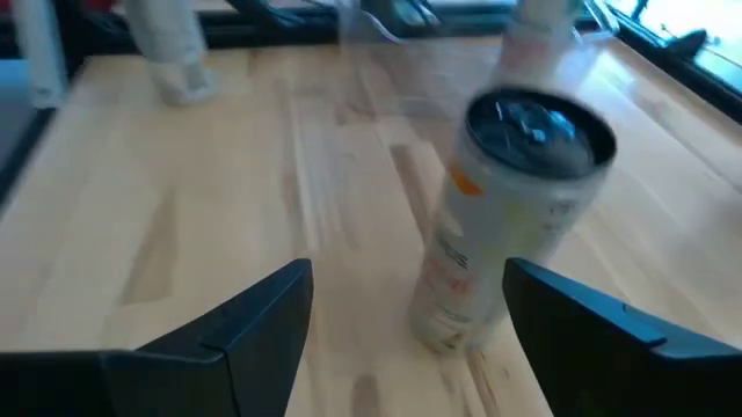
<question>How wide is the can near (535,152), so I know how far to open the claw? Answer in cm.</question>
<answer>5.0</answer>
